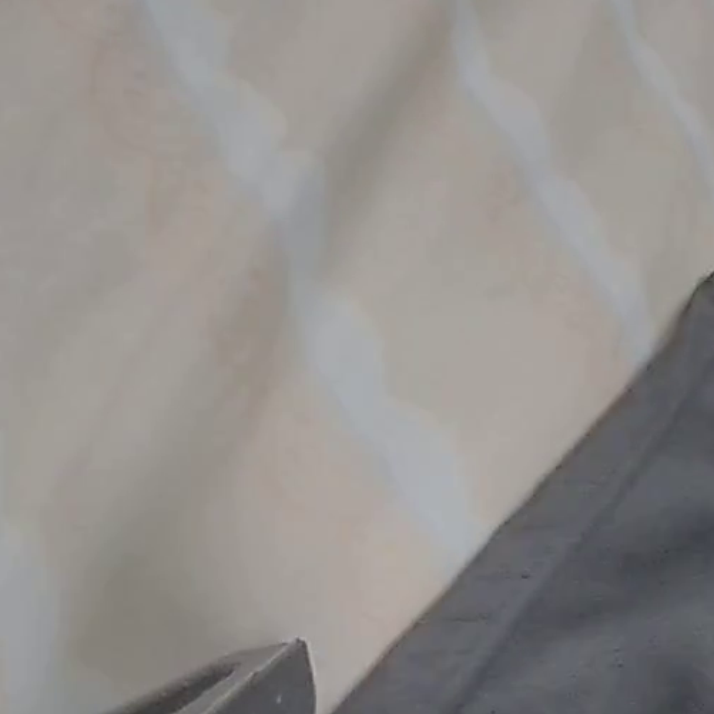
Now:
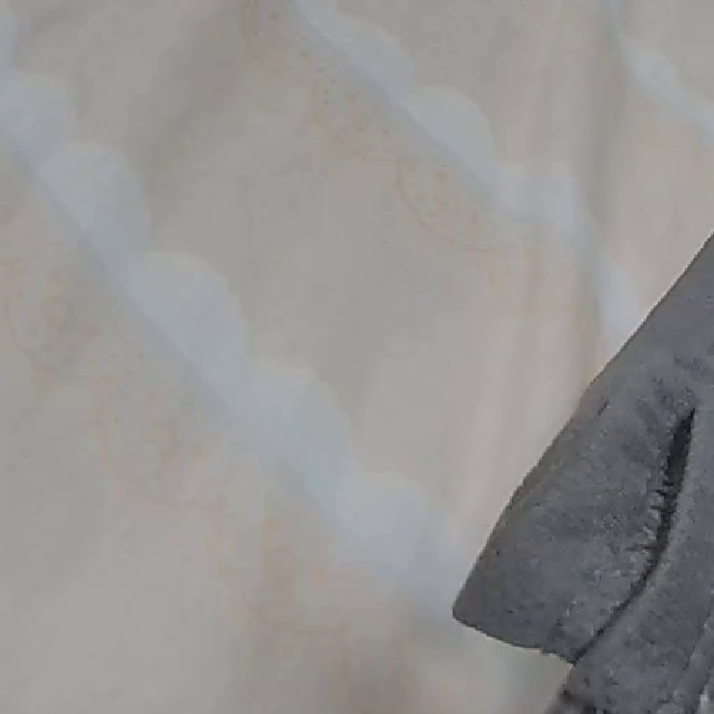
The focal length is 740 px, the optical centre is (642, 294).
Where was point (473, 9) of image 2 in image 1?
[79, 213]
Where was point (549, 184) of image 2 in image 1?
[69, 561]
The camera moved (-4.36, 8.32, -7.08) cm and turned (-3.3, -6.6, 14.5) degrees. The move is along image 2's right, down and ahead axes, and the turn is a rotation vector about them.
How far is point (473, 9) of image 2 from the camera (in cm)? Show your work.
Match in image 1: (79, 213)
Lens distortion: too large to triangulate
Depth by eye ~ 19.8 cm
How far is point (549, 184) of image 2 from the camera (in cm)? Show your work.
Match in image 1: (69, 561)
Lens distortion: too large to triangulate
Depth by eye ~ 17.8 cm
